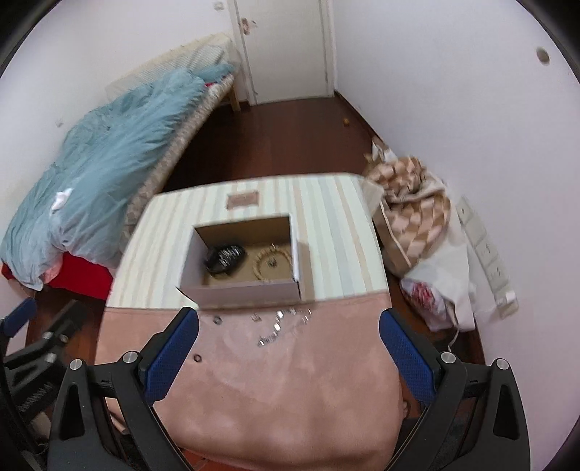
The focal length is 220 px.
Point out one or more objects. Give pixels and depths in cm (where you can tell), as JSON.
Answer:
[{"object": "wooden bead bracelet", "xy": [270, 263]}, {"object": "pink mat", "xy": [276, 391], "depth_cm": 26.5}, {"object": "silver chain", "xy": [278, 326]}, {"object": "open cardboard box", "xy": [250, 290], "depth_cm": 30.6}]

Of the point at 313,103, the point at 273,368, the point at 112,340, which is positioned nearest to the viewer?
the point at 273,368

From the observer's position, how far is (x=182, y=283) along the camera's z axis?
312mm

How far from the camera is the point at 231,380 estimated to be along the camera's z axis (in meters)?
0.279

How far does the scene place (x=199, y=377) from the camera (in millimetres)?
283

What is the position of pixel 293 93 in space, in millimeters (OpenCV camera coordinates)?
(50, -1657, 2011)

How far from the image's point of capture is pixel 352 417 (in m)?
0.230

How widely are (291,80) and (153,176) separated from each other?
78.73 inches

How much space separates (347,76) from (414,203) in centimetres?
158.5

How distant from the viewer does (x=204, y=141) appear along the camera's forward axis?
5.538 ft

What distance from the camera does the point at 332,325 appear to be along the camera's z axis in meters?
0.315

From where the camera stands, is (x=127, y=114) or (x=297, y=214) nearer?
(x=297, y=214)

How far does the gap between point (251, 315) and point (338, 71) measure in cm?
239.6

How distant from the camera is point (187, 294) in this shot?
1.041ft

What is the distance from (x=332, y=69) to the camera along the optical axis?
176.0cm

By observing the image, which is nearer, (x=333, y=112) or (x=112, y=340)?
(x=112, y=340)

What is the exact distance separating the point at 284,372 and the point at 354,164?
1.262 meters

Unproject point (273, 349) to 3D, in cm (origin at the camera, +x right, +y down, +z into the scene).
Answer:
(-2.2, 15.1, 30.4)
